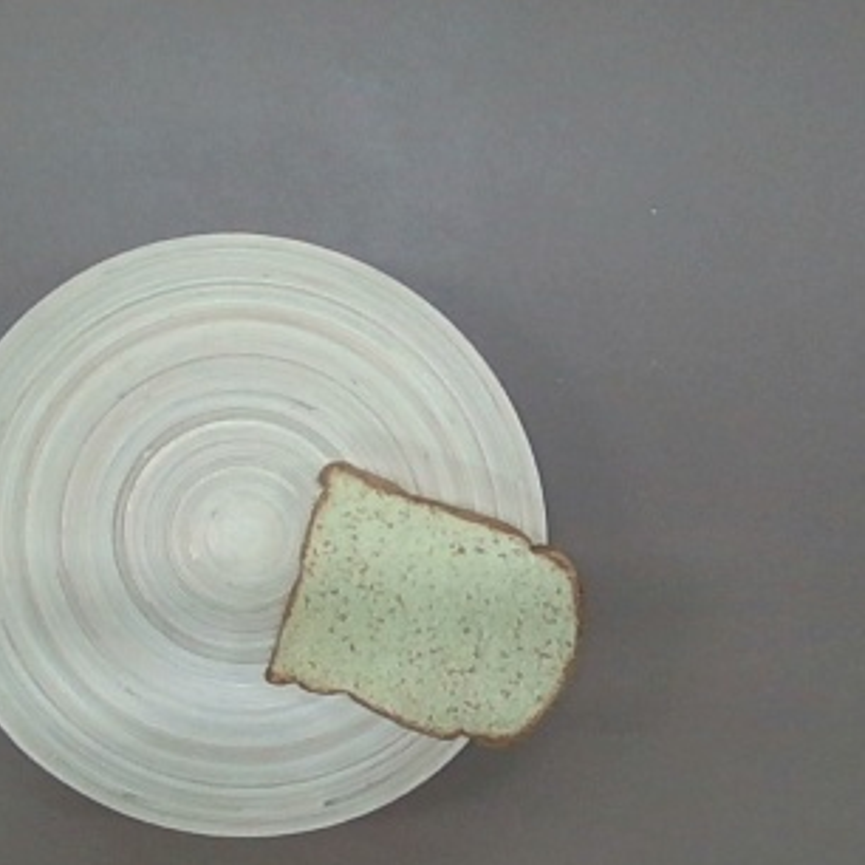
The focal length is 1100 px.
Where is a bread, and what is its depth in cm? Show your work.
Pixel: (439, 612)
Edge pixels: (302, 570), (570, 666)
Size in the image = √((570 - 302)² + (666 - 570)²) = 285 px
Real size ≈ 13.8 cm
Distance from the camera = focal length × real size / size in the image = 1100 × 13.8 / 285 = 53.3 cm
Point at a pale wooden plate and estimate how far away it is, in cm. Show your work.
Pixel: (125, 541)
Edge pixels: (116, 808), (338, 255)
Size in the image = √((338 - 116)² + (808 - 255)²) = 596 px
Real size ≈ 29.8 cm
Distance from the camera = focal length × real size / size in the image = 1100 × 29.8 / 596 = 55.0 cm
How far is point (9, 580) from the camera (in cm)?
54.6
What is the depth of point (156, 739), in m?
0.564
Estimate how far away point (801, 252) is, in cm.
55.0
